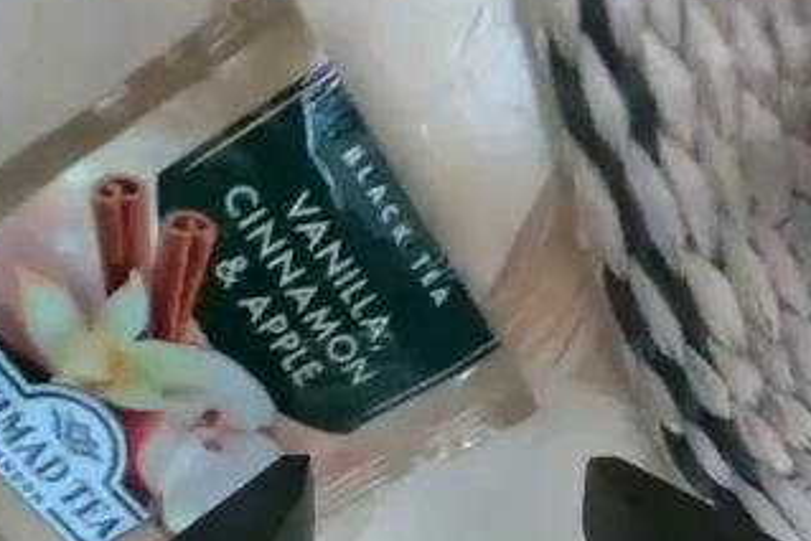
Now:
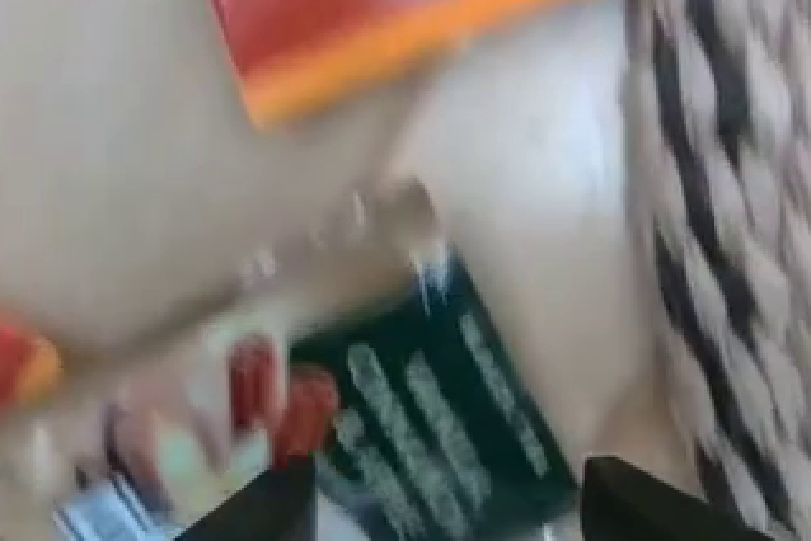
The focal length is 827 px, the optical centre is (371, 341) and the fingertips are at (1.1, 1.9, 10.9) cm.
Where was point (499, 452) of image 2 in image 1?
[398, 289]
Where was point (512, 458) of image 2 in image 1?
[412, 296]
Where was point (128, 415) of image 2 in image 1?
out of view
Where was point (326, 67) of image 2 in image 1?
out of view
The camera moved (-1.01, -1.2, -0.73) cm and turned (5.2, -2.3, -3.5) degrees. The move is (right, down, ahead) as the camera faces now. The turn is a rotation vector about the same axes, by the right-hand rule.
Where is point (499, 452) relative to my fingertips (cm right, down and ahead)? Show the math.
Match in image 1: (398, 289)
Lens distortion: small
Without the rotation = (398, 289) rotated by (-5.2, 2.3, 3.5) degrees = (432, 367)
Parallax in y = 367 - 452 = -85 px
Pixels from centre = 367 - 341 = 26 px
Depth = (focal length × move down - pixels from centre × move ahead) / parallax = (827 × (-1.2) - 26 × (-0.73)) / (-85) = (-992.4 - (-18.98)) / (-85) = -973.42 / (-85) = 11.5 cm
Right of the camera = (x - centre x) × depth / focal length = (499 - 371) × 11.5 / 827 = 1.8 cm
Down from the camera = (y - centre y) × depth / focal length = (452 - 341) × 11.5 / 827 = 1.5 cm
From the fingertips = (right, down, depth) - fingertips = (1.8, 1.5, 11.5) - (1.1, 1.9, 10.9) = (0.7, -0.4, 0.6) cm
Between the fingers? maybe
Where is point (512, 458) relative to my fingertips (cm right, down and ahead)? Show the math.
Match in image 1: (412, 296)
Lens distortion: small
Without the rotation = (412, 296) rotated by (-5.2, 2.3, 3.5) degrees = (446, 375)
Parallax in y = 375 - 458 = -83 px
Pixels from centre = 375 - 341 = 34 px
Depth = (focal length × move down - pixels from centre × move ahead) / parallax = (827 × (-1.2) - 34 × (-0.73)) / (-83) = (-992.4 - (-24.82)) / (-83) = -967.58 / (-83) = 11.7 cm
Right of the camera = (x - centre x) × depth / focal length = (512 - 371) × 11.7 / 827 = 2.0 cm
Down from the camera = (y - centre y) × depth / focal length = (458 - 341) × 11.7 / 827 = 1.7 cm
From the fingertips = (right, down, depth) - fingertips = (2.0, 1.7, 11.7) - (1.1, 1.9, 10.9) = (0.9, -0.2, 0.8) cm
Between the fingers? maybe
